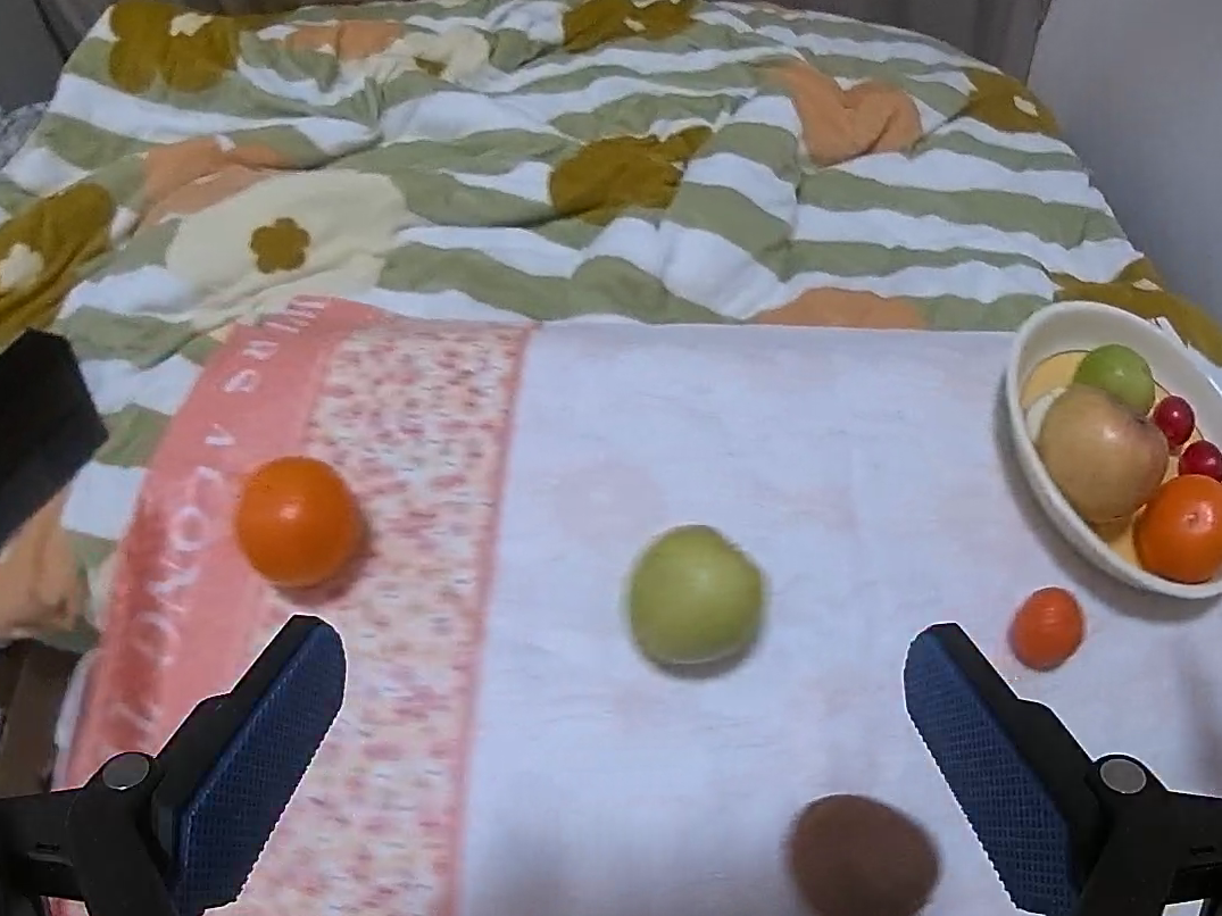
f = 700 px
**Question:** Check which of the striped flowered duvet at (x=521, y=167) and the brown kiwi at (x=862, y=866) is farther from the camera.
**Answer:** Farther: the striped flowered duvet

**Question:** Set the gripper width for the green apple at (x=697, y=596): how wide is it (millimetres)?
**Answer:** It measures about 54 mm.

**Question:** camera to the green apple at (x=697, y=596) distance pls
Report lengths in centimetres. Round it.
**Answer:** The camera is 25 cm from the green apple at (x=697, y=596).

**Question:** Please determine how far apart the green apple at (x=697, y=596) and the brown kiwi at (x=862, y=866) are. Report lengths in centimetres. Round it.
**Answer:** roughly 12 cm

